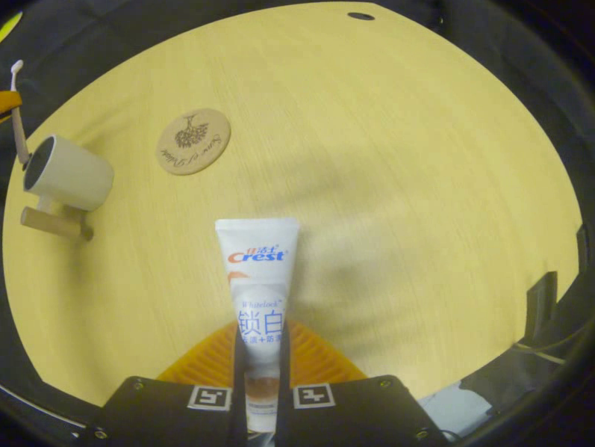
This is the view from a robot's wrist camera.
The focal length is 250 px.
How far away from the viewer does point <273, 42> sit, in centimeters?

26.5

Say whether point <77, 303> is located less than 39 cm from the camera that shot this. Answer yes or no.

yes

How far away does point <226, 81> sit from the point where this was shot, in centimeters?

25.0

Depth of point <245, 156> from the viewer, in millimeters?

219

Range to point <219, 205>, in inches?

8.3

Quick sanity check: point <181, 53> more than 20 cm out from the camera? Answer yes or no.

yes

